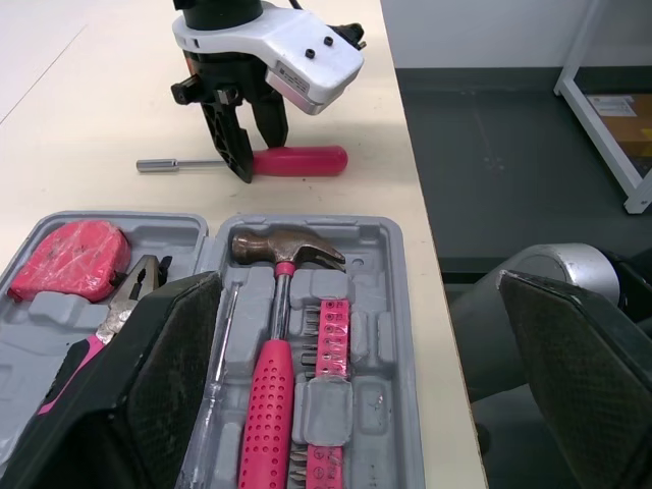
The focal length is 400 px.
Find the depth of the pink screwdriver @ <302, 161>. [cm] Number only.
31.6
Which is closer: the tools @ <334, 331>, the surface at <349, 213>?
tools @ <334, 331>
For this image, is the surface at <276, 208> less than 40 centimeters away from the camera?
yes
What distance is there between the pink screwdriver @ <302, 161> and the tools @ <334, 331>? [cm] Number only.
15.3
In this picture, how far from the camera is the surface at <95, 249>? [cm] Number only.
25.2
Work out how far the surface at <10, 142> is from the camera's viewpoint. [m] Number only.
0.366
